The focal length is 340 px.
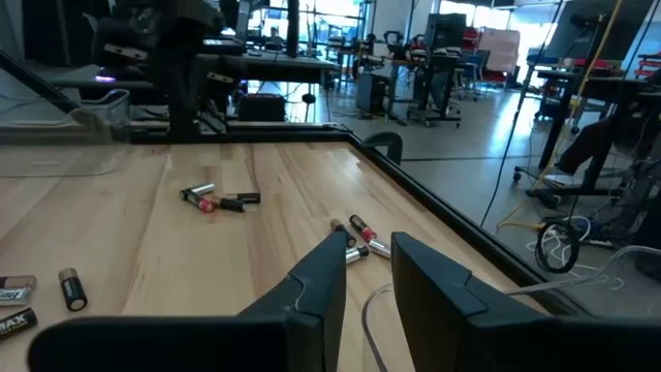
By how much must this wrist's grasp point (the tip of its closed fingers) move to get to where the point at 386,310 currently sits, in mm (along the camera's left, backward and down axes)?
(-39, -202, 95)

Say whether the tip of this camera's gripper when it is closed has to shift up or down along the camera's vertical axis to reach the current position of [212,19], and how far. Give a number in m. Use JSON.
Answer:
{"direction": "up", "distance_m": 0.234}

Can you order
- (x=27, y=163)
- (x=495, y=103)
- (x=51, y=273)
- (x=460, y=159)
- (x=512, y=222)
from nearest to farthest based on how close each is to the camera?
(x=51, y=273), (x=27, y=163), (x=512, y=222), (x=460, y=159), (x=495, y=103)

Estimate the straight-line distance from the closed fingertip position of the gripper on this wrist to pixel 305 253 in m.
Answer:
0.281

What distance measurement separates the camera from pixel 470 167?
127.59 inches

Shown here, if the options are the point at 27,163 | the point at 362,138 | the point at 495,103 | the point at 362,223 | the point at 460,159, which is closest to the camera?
the point at 362,223

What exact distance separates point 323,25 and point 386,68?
1091mm

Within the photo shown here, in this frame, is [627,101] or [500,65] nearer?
[627,101]

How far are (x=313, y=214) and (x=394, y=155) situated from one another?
1.119ft

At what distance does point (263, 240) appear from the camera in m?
0.399

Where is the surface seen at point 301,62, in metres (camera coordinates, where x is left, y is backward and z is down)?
(0.101, -1.061, -0.396)

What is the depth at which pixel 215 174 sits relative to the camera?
0.563 m

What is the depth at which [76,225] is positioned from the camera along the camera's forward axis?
0.391 metres

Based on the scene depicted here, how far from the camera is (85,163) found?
551 millimetres

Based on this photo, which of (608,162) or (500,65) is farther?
(500,65)

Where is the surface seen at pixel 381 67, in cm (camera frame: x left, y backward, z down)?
(-70.8, -489.0, -174.9)

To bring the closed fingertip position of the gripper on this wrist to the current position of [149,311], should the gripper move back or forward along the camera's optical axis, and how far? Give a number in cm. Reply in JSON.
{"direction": "forward", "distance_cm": 17.5}

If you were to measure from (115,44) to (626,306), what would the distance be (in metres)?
2.179

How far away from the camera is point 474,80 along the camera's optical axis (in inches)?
195.19

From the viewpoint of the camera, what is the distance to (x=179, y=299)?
0.986ft

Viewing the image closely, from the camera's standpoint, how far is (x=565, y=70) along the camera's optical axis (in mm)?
2467

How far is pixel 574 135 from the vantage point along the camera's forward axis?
9.356 feet

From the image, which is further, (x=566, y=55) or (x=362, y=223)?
(x=566, y=55)

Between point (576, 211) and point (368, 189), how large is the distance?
8.692 feet

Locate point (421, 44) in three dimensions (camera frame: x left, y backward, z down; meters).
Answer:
(-1.202, -4.533, -1.933)

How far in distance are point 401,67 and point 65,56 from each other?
512.8 centimetres

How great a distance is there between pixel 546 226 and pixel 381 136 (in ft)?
5.498
